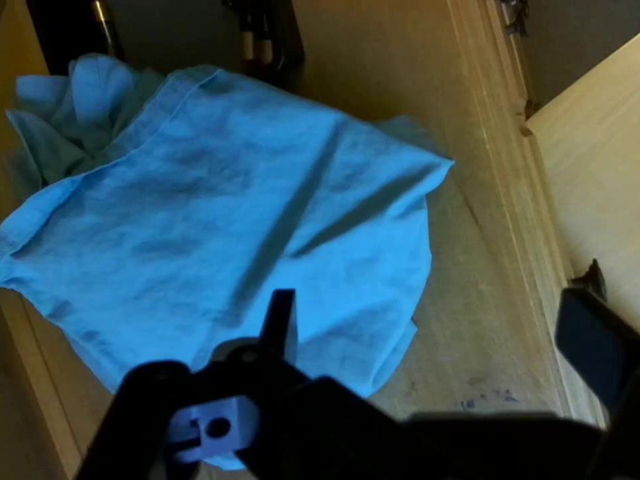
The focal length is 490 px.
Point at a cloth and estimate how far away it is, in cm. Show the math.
Position in the image: (226, 194)
Endpoints: (31, 195), (419, 296)
Apparent size = √((419 - 31)² + (296 - 195)²) = 401 px
Physical size ≈ 20.7 cm
Depth = focal length × physical size / apparent size = 490 × 20.7 / 401 = 25.3 cm
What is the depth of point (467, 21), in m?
0.251
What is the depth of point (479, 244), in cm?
27.3
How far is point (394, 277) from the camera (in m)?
0.252
